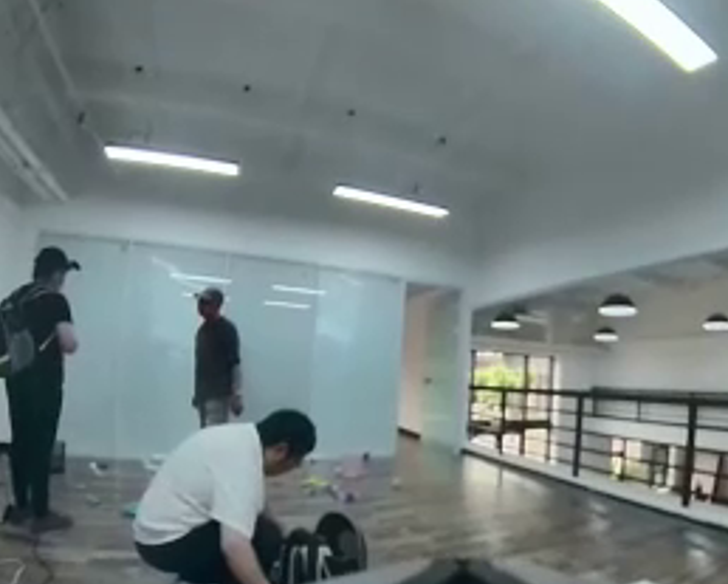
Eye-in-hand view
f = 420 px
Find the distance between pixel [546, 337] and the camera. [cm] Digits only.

526.9

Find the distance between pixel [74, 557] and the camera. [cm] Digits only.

183.0

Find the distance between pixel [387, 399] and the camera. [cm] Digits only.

504.1

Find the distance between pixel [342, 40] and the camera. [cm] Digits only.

331.7

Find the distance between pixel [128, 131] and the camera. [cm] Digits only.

441.8

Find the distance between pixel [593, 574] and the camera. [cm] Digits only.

167.9

